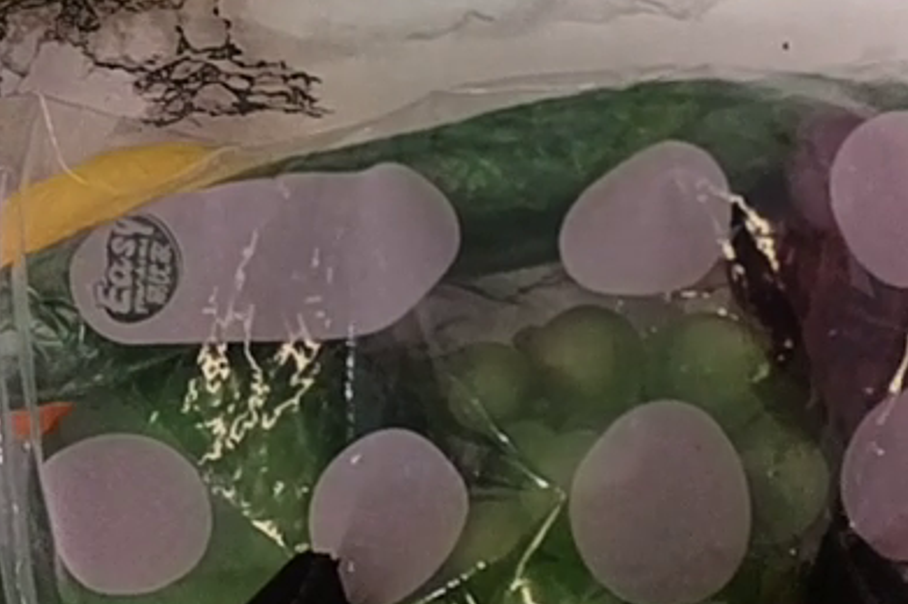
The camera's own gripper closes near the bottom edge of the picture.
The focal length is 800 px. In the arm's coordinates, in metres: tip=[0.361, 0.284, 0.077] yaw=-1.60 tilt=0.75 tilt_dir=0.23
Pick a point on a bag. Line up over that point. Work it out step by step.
Bag: at (695, 412)
Where the gripper would land: (578, 587)
Error right in the picture ≈ 0.015 m
Error up in the picture ≈ 0.023 m
Picture right, in the arm's axes = (cos(yaw), sin(yaw)) = (cos(-1.60), sin(-1.60)) = (-0.029, -1.000)
Picture up, in the arm's axes = (-sin(yaw), cos(yaw)) = (1.000, -0.029)
Move = error right × picture right + error up × picture up = 0.015 × (-0.029, -1.000) + 0.023 × (1.000, -0.029) = (0.023, -0.016) m
New position = tip + move = (0.361, 0.284) + (0.023, -0.016) = (0.384, 0.268) m
Length of the move = √(0.023² + (-0.016)²) = 0.028 m
Lined up to begin with (within 0.02 m)? 0.028 ≥ 0.02, so no
